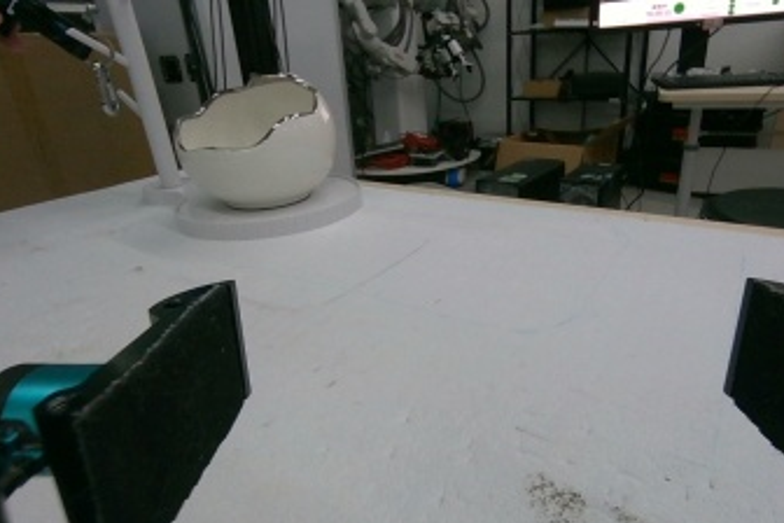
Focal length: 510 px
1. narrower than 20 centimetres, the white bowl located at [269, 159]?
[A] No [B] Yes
B
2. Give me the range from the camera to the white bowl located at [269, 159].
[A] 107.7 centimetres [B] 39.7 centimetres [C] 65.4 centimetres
B
